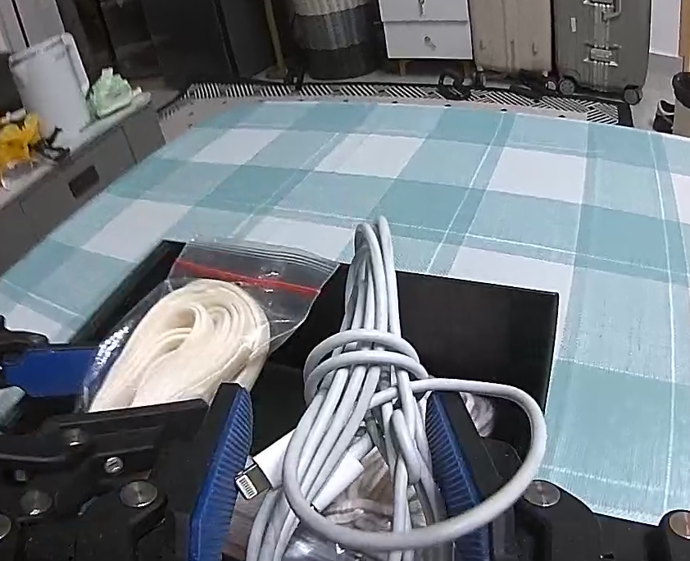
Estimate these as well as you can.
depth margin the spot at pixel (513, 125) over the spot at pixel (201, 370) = 28.8 centimeters
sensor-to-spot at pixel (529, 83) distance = 164.4 centimeters
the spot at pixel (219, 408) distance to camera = 10.8 centimeters
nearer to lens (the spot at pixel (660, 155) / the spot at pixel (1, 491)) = The spot at pixel (1, 491)
